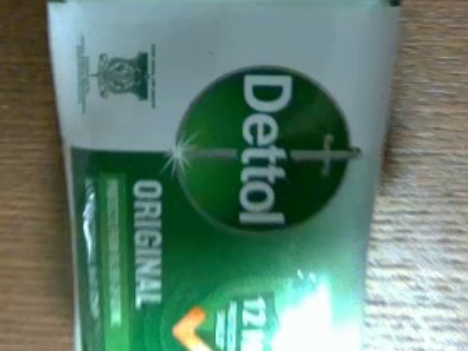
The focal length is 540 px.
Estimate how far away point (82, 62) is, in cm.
8.7
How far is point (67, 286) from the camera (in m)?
0.127
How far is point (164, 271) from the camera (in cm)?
9.4
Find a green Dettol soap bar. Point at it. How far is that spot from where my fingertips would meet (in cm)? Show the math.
Where the fingertips would meet: at (182, 307), depth ≈ 9.5 cm
Green Dettol soap bar: at (224, 79), depth ≈ 8.6 cm
Ahead = object depth - fingertip depth = 8.6 - 9.5 = -0.9 cm
Right of the fingertips ≈ 0.7 cm
Down from the fingertips ≈ -3.9 cm
Straight-line distance = √(ahead² + right² + down²) = √((-0.9)² + 0.7² + (-3.9)²) = 4.1 cm
